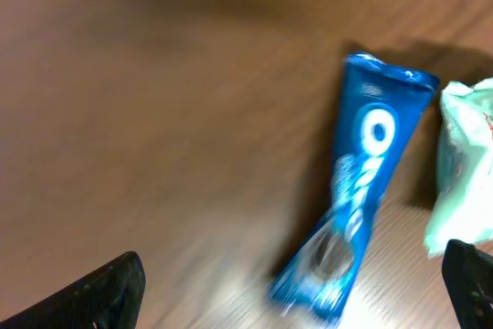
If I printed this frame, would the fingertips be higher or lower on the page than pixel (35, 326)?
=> higher
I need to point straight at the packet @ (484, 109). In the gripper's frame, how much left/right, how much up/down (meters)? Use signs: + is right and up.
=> (+0.127, +0.024)
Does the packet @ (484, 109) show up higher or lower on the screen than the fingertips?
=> higher
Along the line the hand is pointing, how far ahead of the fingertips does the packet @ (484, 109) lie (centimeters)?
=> 11.6
